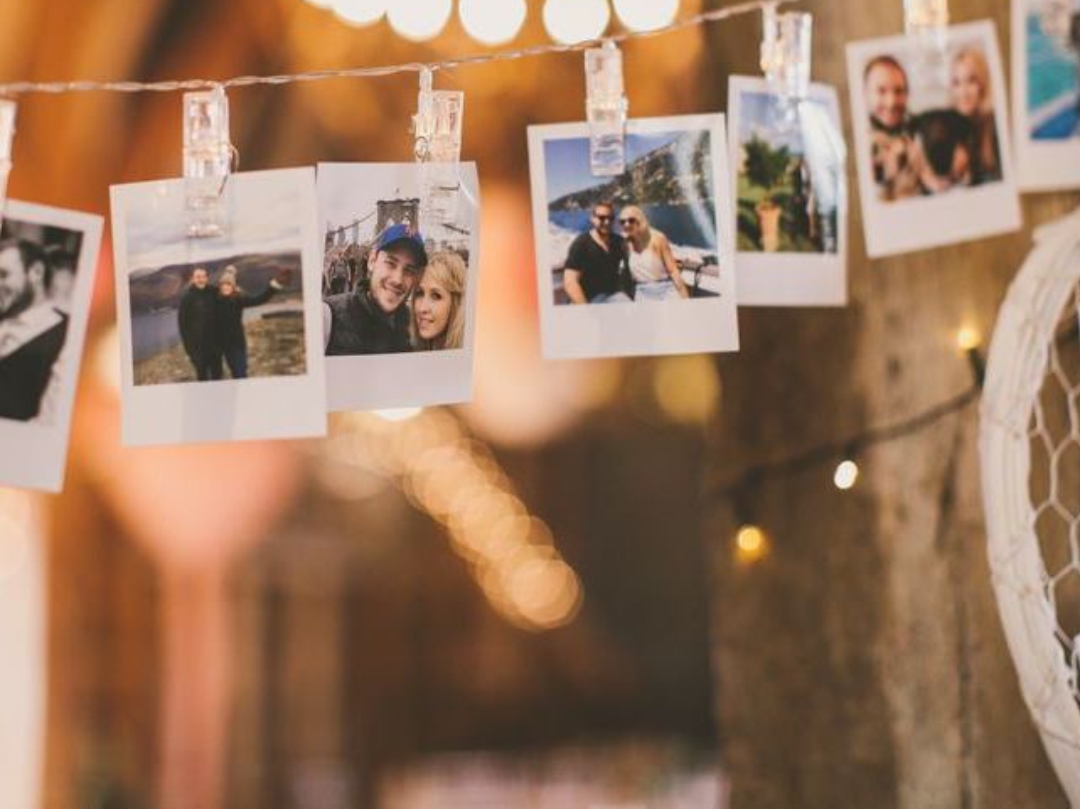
I'd like the distance from the camera to the polaroid photo located at (219, 310). A rough figure will do. 97 cm
quick q: the photo of couple located at (634, 240) under 48 cm from the cam? True or false? false
need distance the polaroid photo located at (219, 310) to the photo of couple located at (634, 240)
A rough figure will do. 18 cm
distance camera the surface at (785, 133)
A rough figure will do. 103 cm
What's the depth of the surface at (893, 137) in this frame? A rough figure will do. 106 cm
What depth would a depth sensor at the camera report for the surface at (165, 359)? A rough figure will do. 97 cm
